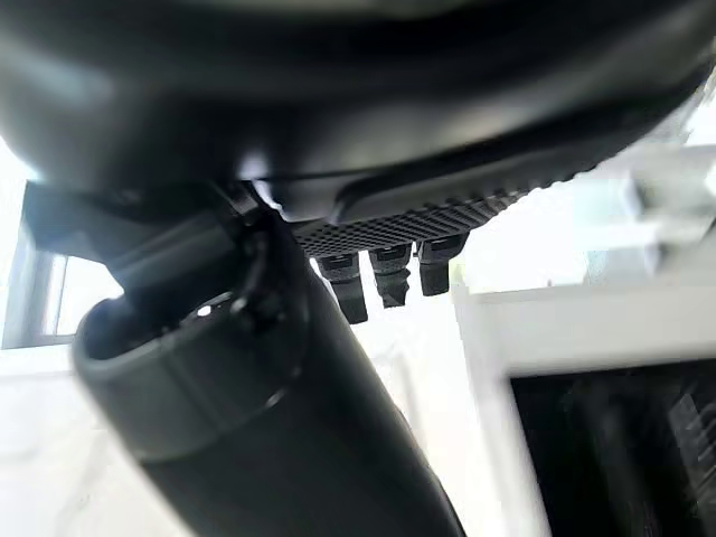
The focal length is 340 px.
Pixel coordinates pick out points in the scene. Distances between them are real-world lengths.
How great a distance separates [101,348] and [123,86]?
0.043m

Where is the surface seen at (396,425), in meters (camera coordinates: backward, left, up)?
(-0.082, -0.009, -0.035)

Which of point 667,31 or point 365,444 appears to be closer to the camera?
point 667,31

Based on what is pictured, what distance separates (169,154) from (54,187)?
0.77 inches

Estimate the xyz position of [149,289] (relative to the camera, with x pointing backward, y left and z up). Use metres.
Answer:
(-0.060, 0.037, -0.002)

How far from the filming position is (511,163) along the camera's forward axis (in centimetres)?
6.5

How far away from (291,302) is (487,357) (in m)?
0.423

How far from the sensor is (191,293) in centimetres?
6.2

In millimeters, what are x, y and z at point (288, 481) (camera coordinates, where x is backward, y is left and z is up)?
(-66, 14, -39)

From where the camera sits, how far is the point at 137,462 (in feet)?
0.205

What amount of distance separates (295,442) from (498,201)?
0.070m

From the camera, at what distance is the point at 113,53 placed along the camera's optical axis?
0.137 feet

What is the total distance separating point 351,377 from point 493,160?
0.172 ft

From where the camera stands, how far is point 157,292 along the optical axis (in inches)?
2.39

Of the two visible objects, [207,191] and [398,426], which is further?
[398,426]

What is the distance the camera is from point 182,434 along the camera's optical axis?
0.201ft

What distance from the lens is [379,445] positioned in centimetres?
7.5

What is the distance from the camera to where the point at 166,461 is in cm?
6.2

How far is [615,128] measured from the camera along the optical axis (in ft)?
0.202
